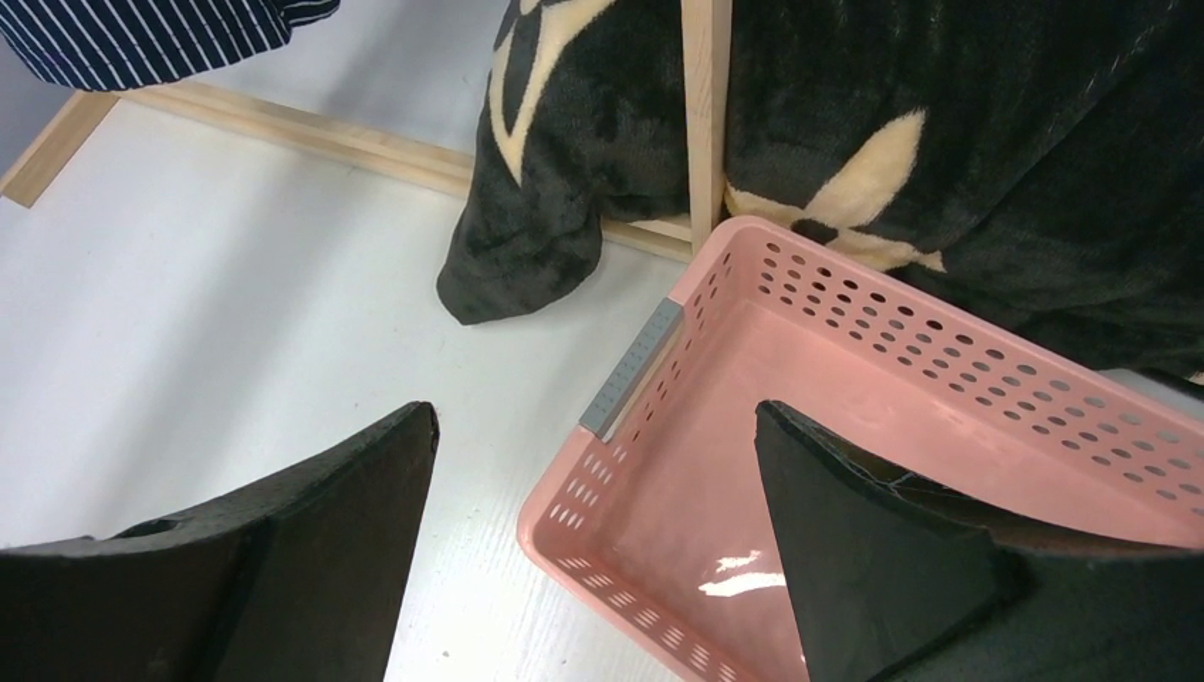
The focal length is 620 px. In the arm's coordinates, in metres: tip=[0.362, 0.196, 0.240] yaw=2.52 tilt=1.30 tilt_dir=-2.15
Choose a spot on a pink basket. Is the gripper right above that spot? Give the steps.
Pink basket: pixel (568, 513)
Spot straight below the gripper: (659, 527)
Gap right in the picture ≈ -0.043 m
Gap up in the picture ≈ 0.002 m
Picture right, in the arm's axes = (cos(yaw), sin(yaw)) = (cos(2.52), sin(2.52)) = (-0.813, 0.582)
Picture up, in the arm's axes = (-sin(yaw), cos(yaw)) = (-0.582, -0.813)
Move = gap right × picture right + gap up × picture up = -0.043 × (-0.813, 0.582) + 0.002 × (-0.582, -0.813) = (0.034, -0.027) m
Target = tip + move = (0.362, 0.196) + (0.034, -0.027) = (0.396, 0.169) m
Length of the move = √(0.034² + (-0.027)²) = 0.043 m
Lined up (within 0.02 m)? 0.043 ≥ 0.02, so no
